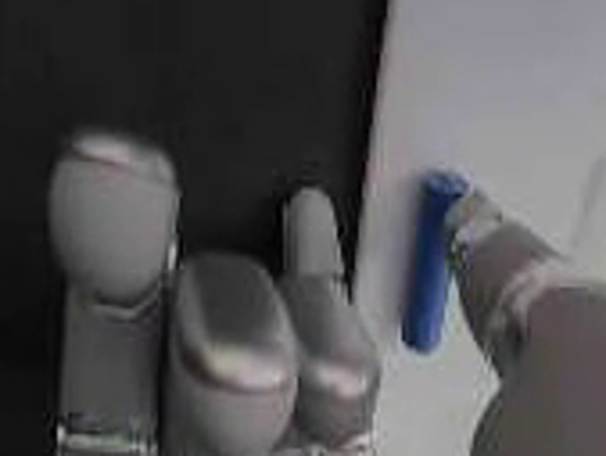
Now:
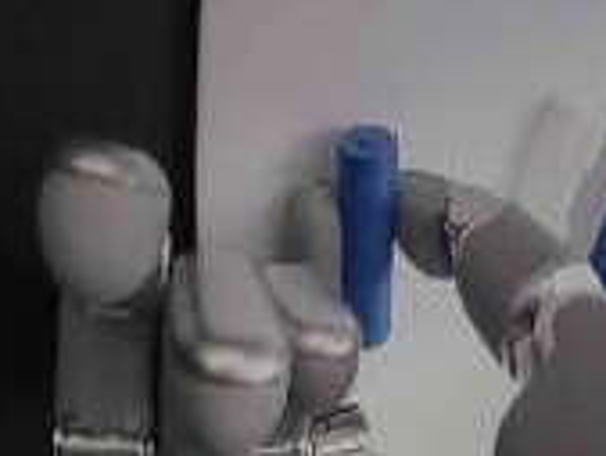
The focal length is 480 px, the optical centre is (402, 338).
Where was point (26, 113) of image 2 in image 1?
[237, 167]
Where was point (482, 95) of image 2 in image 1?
[556, 157]
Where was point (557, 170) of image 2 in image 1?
out of view
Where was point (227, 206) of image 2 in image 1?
[378, 245]
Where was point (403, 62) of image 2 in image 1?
[503, 136]
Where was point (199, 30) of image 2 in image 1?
[367, 114]
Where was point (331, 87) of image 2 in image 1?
[454, 156]
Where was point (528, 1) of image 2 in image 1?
[589, 83]
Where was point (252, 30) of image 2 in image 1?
[404, 115]
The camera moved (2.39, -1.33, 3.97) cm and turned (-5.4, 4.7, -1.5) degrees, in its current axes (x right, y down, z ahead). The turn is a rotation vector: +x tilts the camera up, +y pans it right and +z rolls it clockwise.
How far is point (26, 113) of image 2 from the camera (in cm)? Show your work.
Same point in image 1: (237, 167)
Lens distortion: too large to triangulate
Depth by eye ≈ 7.8 cm
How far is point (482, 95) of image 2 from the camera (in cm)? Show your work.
Same point in image 1: (556, 157)
Lens distortion: too large to triangulate
Depth by eye ≈ 13.8 cm
